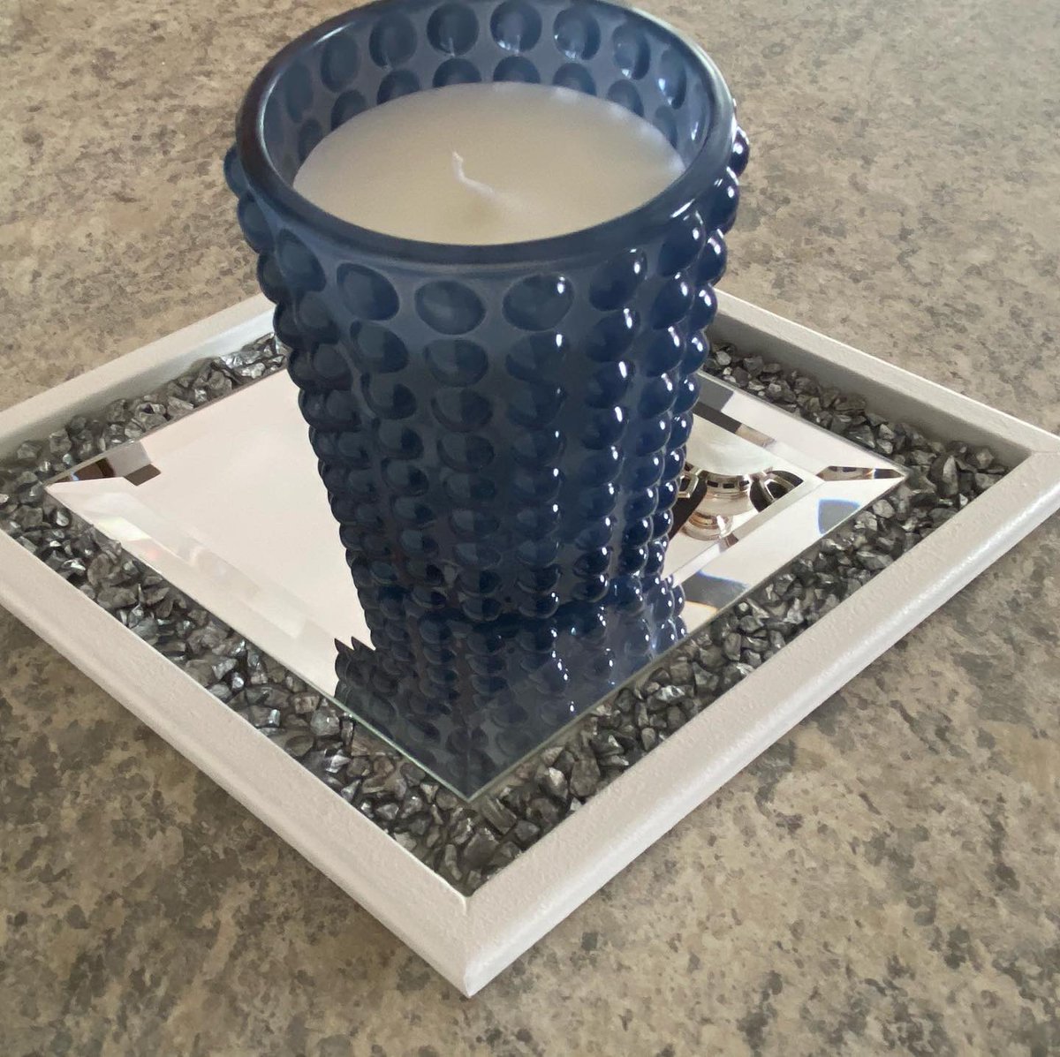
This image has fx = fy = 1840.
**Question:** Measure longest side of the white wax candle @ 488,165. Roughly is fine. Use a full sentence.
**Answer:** Measured along its longest side, the white wax candle @ 488,165 is about 7 cm.

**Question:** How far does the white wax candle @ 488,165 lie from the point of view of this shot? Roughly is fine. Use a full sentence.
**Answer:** In this image, the depth of the white wax candle @ 488,165 is roughly 35 cm.

